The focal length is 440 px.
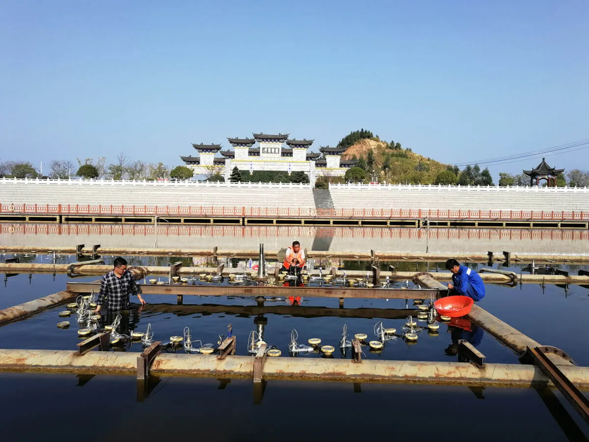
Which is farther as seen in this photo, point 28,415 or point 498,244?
point 498,244

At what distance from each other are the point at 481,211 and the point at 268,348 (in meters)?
51.2

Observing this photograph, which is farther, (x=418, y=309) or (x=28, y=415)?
(x=418, y=309)

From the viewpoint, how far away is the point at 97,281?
15.3 metres

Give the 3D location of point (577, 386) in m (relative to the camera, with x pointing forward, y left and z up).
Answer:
(6.90, -4.40, -2.57)

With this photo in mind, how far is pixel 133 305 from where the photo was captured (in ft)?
39.6

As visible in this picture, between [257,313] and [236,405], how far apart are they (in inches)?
202

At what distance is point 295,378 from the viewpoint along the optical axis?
7.31 metres

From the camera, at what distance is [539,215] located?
51.9m

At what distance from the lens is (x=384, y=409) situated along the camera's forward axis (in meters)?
6.55

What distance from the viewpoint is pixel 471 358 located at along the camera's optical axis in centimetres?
755

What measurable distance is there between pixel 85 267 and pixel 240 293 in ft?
27.5

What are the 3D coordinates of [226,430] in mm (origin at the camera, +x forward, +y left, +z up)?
(6020, 928, -2843)

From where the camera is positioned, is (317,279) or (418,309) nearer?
(418,309)

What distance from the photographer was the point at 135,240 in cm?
2980

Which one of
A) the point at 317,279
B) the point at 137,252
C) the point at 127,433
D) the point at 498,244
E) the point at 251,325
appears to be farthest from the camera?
the point at 498,244

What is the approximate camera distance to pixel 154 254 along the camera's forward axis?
22250 mm

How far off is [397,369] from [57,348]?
6.55m

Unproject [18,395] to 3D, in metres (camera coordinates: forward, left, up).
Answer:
(6.78, 4.20, -2.66)

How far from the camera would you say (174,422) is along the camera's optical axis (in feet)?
20.2

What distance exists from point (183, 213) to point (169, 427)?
45.1 meters

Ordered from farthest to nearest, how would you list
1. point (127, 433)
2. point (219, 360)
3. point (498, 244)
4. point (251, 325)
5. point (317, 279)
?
point (498, 244) > point (317, 279) > point (251, 325) > point (219, 360) > point (127, 433)

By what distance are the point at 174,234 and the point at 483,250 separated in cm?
2237
